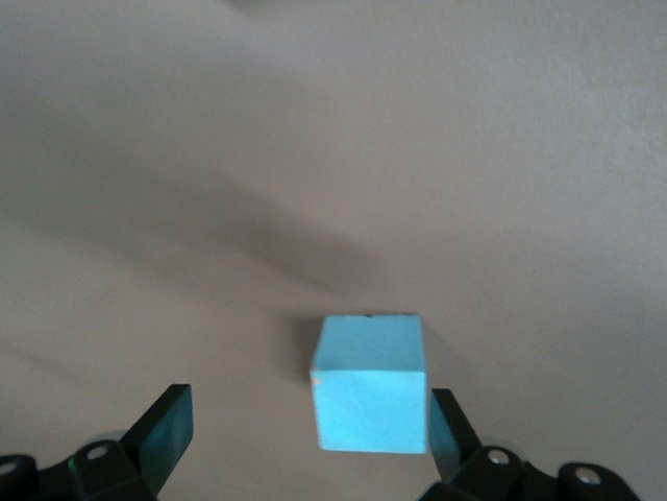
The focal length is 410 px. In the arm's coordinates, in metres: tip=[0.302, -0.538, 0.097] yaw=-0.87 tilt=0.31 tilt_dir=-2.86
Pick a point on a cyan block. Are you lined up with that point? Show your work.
Cyan block: pixel (370, 385)
Where the gripper would land: (341, 293)
Gap right in the image ≈ 0.022 m
Gap up in the image ≈ -0.022 m
Image right, in the arm's axes = (cos(yaw), sin(yaw)) = (cos(-0.87), sin(-0.87)) = (0.645, -0.764)
Image up, in the arm's axes = (-sin(yaw), cos(yaw)) = (0.764, 0.645)
Move = gap right · image right + gap up · image up = 0.022 · (0.645, -0.764) + (-0.022) · (0.764, 0.645) = (-0.003, -0.031) m
Goal = tip + move = (0.302, -0.538) + (-0.003, -0.031) = (0.299, -0.569) m
Distance to move = √((-0.003)² + (-0.031)²) = 0.031 m
Lined up (within 0.02 m)? 0.031 ≥ 0.02, so no
